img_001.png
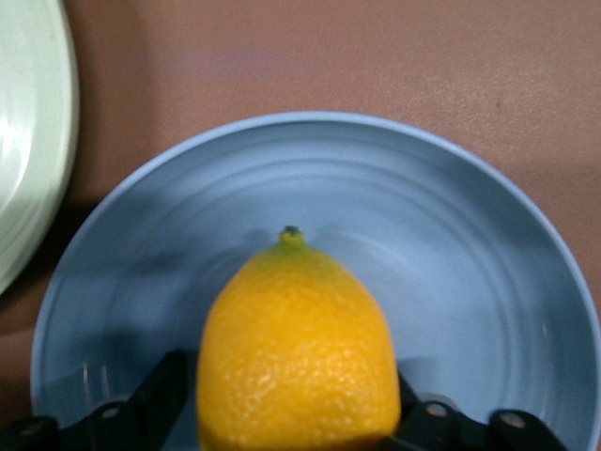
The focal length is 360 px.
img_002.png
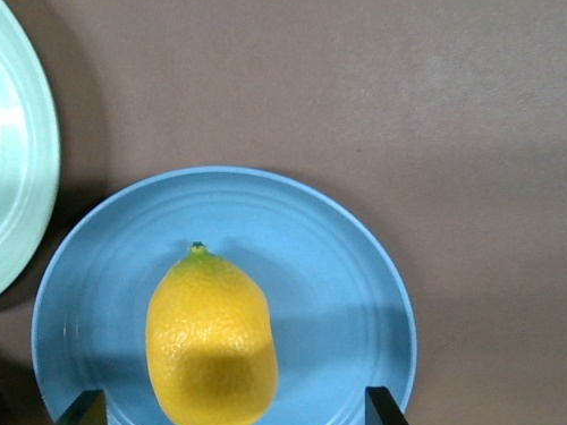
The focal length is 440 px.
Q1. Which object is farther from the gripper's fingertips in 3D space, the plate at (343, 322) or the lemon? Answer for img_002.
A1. the plate

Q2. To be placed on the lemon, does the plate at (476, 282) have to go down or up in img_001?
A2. down

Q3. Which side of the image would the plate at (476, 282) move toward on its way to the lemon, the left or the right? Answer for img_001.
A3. left

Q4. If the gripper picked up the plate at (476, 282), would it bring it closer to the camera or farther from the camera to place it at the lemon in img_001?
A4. closer

